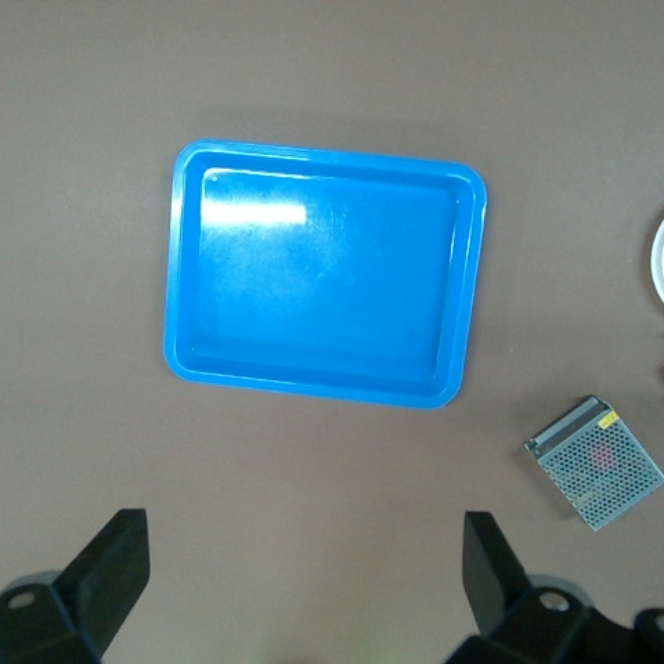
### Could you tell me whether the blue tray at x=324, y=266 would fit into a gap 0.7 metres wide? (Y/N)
Y

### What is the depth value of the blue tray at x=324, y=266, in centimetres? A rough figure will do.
60 centimetres

